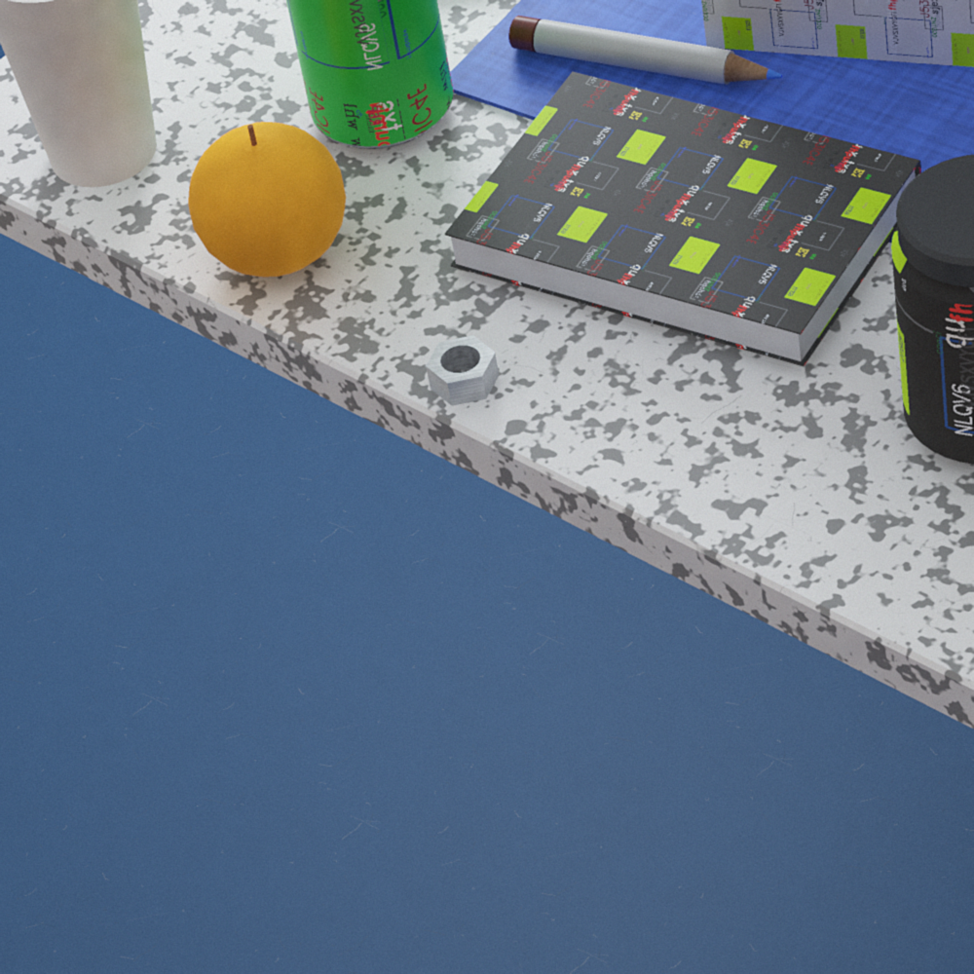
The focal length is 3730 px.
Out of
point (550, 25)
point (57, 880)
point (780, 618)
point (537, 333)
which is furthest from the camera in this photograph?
point (57, 880)

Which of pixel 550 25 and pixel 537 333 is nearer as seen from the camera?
pixel 537 333

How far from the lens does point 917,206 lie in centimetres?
144.2

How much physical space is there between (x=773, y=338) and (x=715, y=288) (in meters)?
0.034

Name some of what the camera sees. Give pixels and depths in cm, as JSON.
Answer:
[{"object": "marker", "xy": [633, 51], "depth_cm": 168.7}]

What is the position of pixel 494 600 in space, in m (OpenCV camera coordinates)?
(0.005, 0.073, 2.391)

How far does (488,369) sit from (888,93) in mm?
243

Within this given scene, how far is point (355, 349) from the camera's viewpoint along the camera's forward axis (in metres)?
1.595

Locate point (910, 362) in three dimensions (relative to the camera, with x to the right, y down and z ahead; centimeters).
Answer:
(16.7, -4.9, 147.6)

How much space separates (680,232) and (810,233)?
56 mm

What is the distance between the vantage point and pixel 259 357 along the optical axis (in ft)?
5.347

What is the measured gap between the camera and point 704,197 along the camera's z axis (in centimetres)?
160.1

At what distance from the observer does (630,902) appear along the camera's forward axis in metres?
2.205

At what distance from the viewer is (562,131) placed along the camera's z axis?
164.4cm

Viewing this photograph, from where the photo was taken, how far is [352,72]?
5.403 ft

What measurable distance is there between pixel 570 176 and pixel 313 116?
138 millimetres

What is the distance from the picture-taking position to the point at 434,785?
90.11 inches

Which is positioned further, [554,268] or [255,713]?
[255,713]
